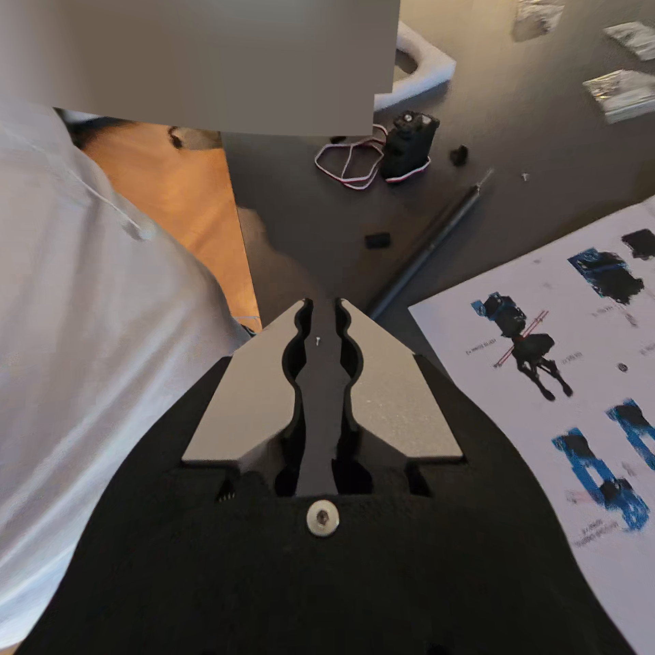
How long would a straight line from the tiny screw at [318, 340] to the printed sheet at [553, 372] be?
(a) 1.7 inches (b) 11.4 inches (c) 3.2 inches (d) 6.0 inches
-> (d)
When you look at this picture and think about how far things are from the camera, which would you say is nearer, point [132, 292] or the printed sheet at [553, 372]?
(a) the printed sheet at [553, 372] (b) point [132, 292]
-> (b)
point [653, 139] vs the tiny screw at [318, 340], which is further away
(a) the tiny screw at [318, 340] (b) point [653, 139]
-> (b)
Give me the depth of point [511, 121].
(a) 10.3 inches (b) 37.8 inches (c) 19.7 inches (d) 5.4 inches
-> (a)
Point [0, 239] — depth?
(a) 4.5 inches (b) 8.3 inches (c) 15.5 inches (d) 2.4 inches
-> (a)
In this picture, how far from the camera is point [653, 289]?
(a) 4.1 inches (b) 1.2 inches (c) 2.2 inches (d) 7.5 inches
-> (d)
